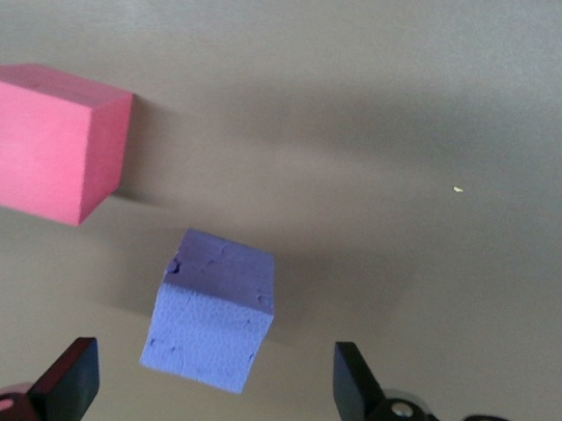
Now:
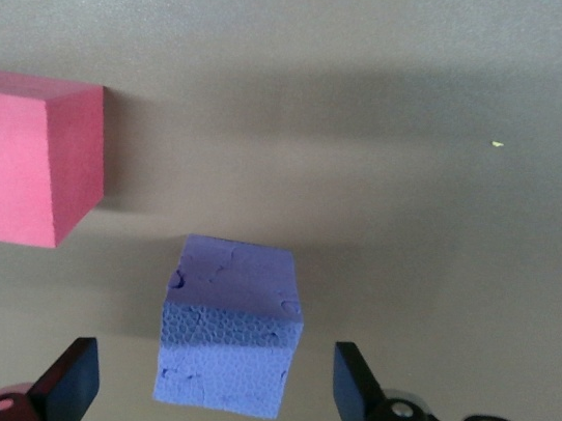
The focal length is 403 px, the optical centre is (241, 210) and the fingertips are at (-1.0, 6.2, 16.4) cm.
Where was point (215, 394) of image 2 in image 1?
[192, 366]
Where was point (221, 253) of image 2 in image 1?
[213, 248]
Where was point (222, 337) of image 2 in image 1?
[205, 319]
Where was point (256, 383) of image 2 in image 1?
[228, 361]
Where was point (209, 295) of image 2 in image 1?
[199, 282]
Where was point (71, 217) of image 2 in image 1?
[93, 201]
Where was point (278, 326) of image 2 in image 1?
[253, 315]
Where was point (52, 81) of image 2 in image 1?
[92, 84]
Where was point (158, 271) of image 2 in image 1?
[157, 255]
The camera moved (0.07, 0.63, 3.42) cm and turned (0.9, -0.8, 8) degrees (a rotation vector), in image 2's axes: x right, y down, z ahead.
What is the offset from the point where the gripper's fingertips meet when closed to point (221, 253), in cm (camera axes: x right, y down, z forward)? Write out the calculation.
In image 1: (213, 248)
Lens distortion: small
Without the rotation = (213, 248) rotated by (-0.9, 0.8, -8) degrees = (225, 257)
Disparity in x = 225 - 221 = 4 px, too small to triangulate
Depth: about 21.0 cm
Right of the camera = (x - centre x) * depth / focal length = (221 - 241) * 21.0 / 403 = -1.0 cm
Down from the camera = (y - centre y) * depth / focal length = (253 - 210) * 21.0 / 403 = 2.2 cm
Offset = (right, down, depth) - fingertips = (-1.0, 2.2, 21.0) - (-1.0, 6.2, 16.4) = (0.0, -4.0, 4.6) cm
Between the fingers? no
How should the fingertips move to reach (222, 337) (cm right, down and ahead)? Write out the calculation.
In image 1: (205, 319)
Lens distortion: small
Without the rotation = (205, 319) rotated by (-0.9, 0.8, -8) degrees = (227, 329)
Disparity in y = 329 - 337 = -8 px, too small to triangulate
Depth: about 17.4 cm
Right of the camera = (x - centre x) * depth / focal length = (222 - 241) * 17.4 / 403 = -0.8 cm
Down from the camera = (y - centre y) * depth / focal length = (337 - 210) * 17.4 / 403 = 5.5 cm
Offset = (right, down, depth) - fingertips = (-0.8, 5.5, 17.4) - (-1.0, 6.2, 16.4) = (0.2, -0.7, 1.0) cm
Between the fingers? maybe
